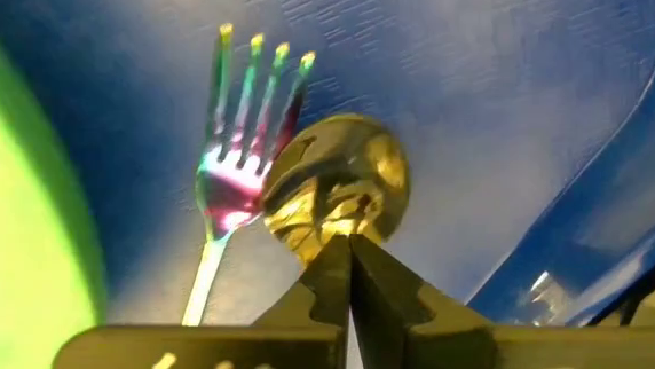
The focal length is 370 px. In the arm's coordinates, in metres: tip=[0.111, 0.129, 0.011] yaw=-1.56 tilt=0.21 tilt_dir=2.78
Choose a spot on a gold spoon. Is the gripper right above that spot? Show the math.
Gold spoon: pixel (337, 189)
Where the gripper would land: (345, 219)
Error right in the picture ≈ -0.003 m
Error up in the picture ≈ 0.017 m
Picture right, in the arm's axes = (cos(yaw), sin(yaw)) = (cos(-1.56), sin(-1.56)) = (0.011, -1.000)
Picture up, in the arm's axes = (-sin(yaw), cos(yaw)) = (1.000, 0.011)
Move = error right × picture right + error up × picture up = -0.003 × (0.011, -1.000) + 0.017 × (1.000, 0.011) = (0.017, 0.003) m
Goal = tip + move = (0.111, 0.129) + (0.017, 0.003) = (0.128, 0.132) m
Length of the move = √(0.017² + 0.003²) = 0.017 m
Lined up (within 0.02 m)? 0.017 < 0.02, so yes
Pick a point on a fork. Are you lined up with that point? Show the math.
Fork: pixel (242, 149)
Where the gripper would land: (345, 219)
Error right in the picture ≈ -0.032 m
Error up in the picture ≈ 0.025 m
Picture right, in the arm's axes = (cos(yaw), sin(yaw)) = (cos(-1.56), sin(-1.56)) = (0.011, -1.000)
Picture up, in the arm's axes = (-sin(yaw), cos(yaw)) = (1.000, 0.011)
Move = error right × picture right + error up × picture up = -0.032 × (0.011, -1.000) + 0.025 × (1.000, 0.011) = (0.025, 0.032) m
Goal = tip + move = (0.111, 0.129) + (0.025, 0.032) = (0.136, 0.161) m
Length of the move = √(0.025² + 0.032²) = 0.041 m
Lined up (within 0.02 m)? 0.041 ≥ 0.02, so no
